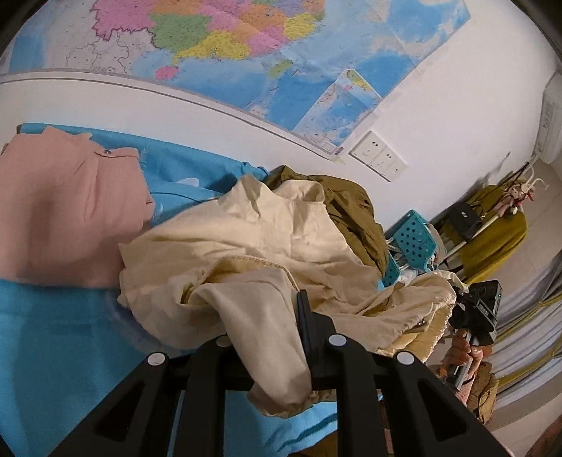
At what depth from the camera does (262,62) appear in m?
0.296

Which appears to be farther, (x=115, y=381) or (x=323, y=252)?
(x=323, y=252)

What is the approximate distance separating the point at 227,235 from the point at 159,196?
14.5cm

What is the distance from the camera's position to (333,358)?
0.233 feet

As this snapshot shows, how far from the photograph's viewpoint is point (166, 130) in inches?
13.56

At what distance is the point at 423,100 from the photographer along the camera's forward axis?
419 mm

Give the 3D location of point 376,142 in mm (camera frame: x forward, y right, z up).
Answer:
(516, 251, 229)

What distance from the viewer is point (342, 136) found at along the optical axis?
0.481 meters

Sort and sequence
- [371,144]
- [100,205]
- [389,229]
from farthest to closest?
[389,229], [371,144], [100,205]

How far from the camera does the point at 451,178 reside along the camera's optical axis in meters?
0.782

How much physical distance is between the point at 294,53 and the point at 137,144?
1.046 feet

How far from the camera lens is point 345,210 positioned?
502 millimetres

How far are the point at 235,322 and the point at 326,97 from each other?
0.443m

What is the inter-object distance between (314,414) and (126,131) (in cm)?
57.8

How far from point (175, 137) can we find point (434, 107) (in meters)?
0.649

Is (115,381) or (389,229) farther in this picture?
(389,229)

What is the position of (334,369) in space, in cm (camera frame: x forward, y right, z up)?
(6.6, 1.9, -5.0)

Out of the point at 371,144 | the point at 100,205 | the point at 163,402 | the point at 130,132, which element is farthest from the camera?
the point at 371,144

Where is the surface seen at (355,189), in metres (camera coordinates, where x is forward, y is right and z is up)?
(0.618, 0.219, 0.117)

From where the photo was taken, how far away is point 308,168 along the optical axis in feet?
1.782

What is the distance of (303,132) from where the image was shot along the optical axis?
0.446 metres

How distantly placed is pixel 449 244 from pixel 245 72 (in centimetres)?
132.4

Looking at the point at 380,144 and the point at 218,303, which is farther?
the point at 380,144
